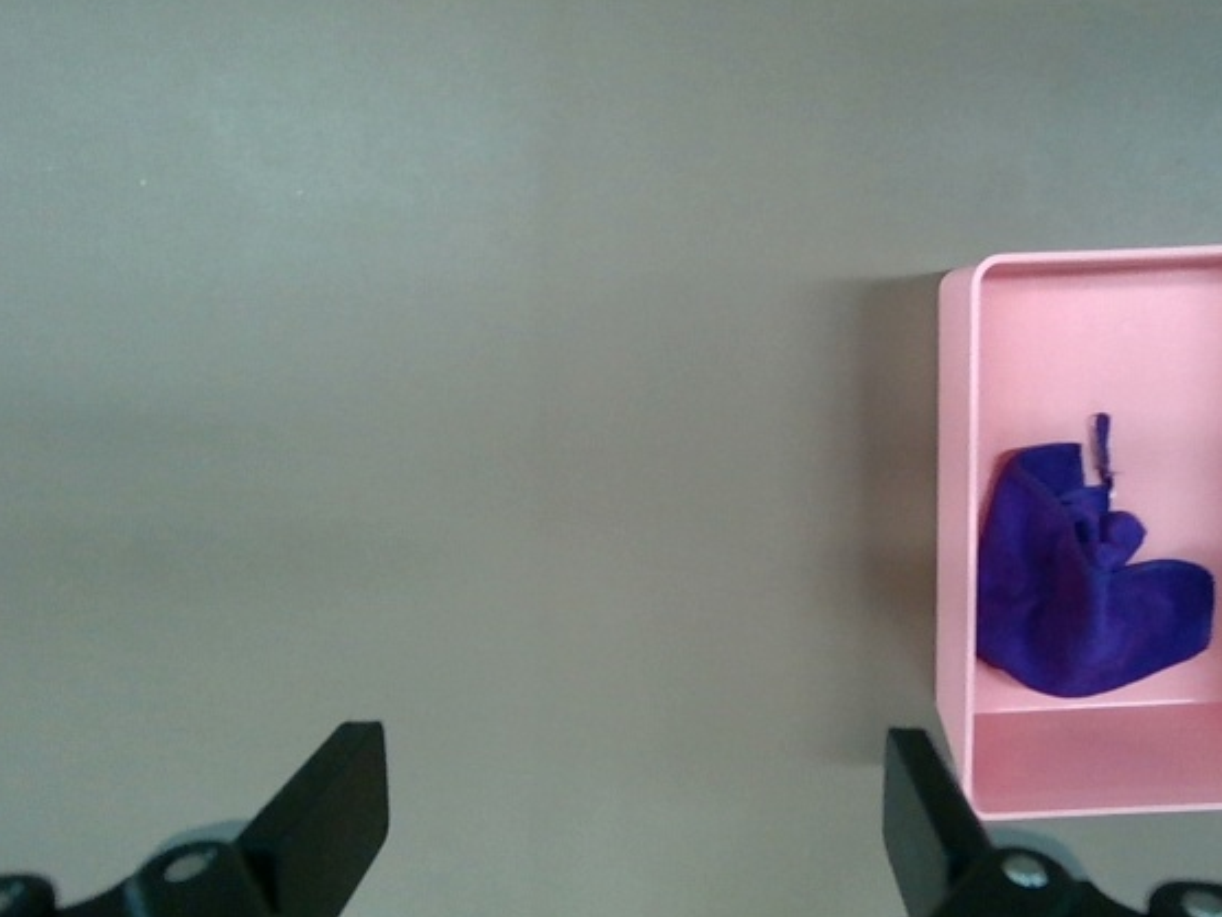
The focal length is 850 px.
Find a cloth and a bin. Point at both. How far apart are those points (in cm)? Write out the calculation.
Cloth: at (1080, 599), depth ≈ 52.3 cm
Bin: at (957, 567), depth ≈ 50.3 cm
Gap in the image plane ≈ 8.6 cm
Depth gap = 52.3 − 50.3 = 2.0 cm
Total distance = √(gap in the image plane² + depth gap²) = √(8.6² + 2.0²) = 8.8 cm
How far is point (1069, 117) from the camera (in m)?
0.509
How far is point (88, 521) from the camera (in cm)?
56.6
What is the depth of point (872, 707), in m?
0.590
